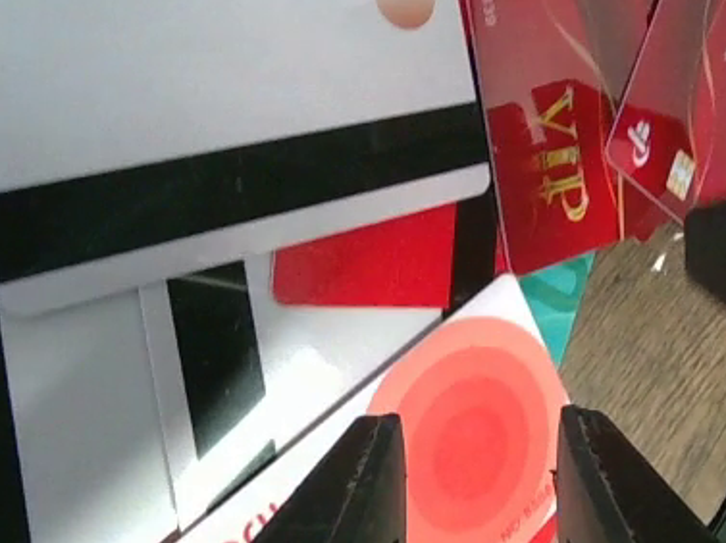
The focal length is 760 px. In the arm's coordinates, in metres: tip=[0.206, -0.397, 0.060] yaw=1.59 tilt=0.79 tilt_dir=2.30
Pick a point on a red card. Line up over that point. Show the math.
Red card: pixel (698, 95)
Where the gripper would land: (320, 394)
Gap right in the picture ≈ 0.105 m
Gap up in the picture ≈ 0.062 m
Picture right, in the arm's axes = (cos(yaw), sin(yaw)) = (cos(1.59), sin(1.59)) = (-0.019, 1.000)
Picture up, in the arm's axes = (-sin(yaw), cos(yaw)) = (-1.000, -0.019)
Move = gap right · picture right + gap up · picture up = 0.105 · (-0.019, 1.000) + 0.062 · (-1.000, -0.019) = (-0.064, 0.104) m
Goal = tip + move = (0.206, -0.397) + (-0.064, 0.104) = (0.142, -0.293) m
Length of the move = √((-0.064)² + 0.104²) = 0.122 m
Lined up to begin with (within 0.02 m)? 0.122 ≥ 0.02, so no
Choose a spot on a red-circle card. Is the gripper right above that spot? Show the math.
Red-circle card: pixel (476, 389)
Where the gripper would land: (320, 394)
Gap right in the picture ≈ 0.035 m
Gap up in the picture ≈ -0.005 m
Picture right, in the arm's axes = (cos(yaw), sin(yaw)) = (cos(1.59), sin(1.59)) = (-0.019, 1.000)
Picture up, in the arm's axes = (-sin(yaw), cos(yaw)) = (-1.000, -0.019)
Move = gap right · picture right + gap up · picture up = 0.035 · (-0.019, 1.000) + (-0.005) · (-1.000, -0.019) = (0.004, 0.035) m
Goal = tip + move = (0.206, -0.397) + (0.004, 0.035) = (0.210, -0.362) m
Length of the move = √(0.004² + 0.035²) = 0.035 m
Lined up (within 0.02 m)? 0.035 ≥ 0.02, so no
